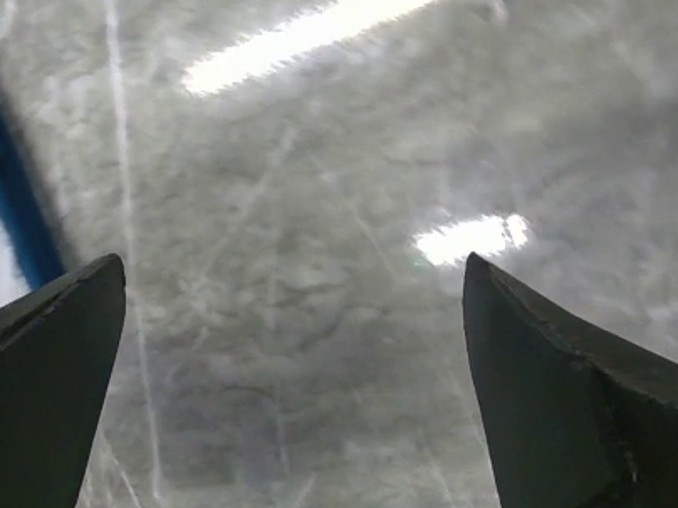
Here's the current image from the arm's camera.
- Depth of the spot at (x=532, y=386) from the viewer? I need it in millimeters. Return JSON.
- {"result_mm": 104}
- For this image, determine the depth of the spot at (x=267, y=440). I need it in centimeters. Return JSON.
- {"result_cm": 30.5}
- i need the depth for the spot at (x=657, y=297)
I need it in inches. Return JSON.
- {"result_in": 8.2}
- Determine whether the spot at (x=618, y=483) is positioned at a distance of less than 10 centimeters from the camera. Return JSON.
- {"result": true}
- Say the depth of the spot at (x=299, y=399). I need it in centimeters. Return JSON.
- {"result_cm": 28.7}
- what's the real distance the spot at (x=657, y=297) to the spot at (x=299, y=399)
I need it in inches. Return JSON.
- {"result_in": 5.8}
